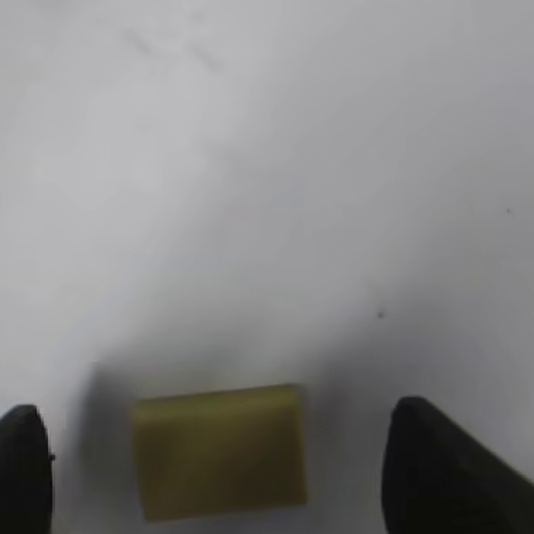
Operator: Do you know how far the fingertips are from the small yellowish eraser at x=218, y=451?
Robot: The fingertips are 0.4 centimeters from the small yellowish eraser at x=218, y=451.
